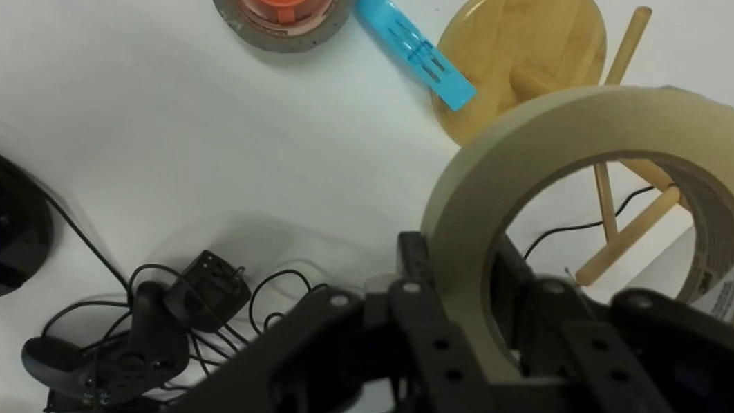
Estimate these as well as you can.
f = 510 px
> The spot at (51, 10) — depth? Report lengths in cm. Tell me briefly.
The camera is 36.6 centimetres from the spot at (51, 10).
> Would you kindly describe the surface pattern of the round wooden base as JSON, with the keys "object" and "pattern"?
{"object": "round wooden base", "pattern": "wood grain"}
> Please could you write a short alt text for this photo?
Robot gripper holding a tape roll above a cluttered white table
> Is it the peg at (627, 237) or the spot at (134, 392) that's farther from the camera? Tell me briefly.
the spot at (134, 392)
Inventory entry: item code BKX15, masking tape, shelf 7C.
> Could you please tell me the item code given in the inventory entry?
The item code is BKX15.
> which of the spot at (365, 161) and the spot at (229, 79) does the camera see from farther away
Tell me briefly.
Farther: the spot at (365, 161)
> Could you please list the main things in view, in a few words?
Tape rolls, blue clip, wooden stand, black cables, controller, gripper
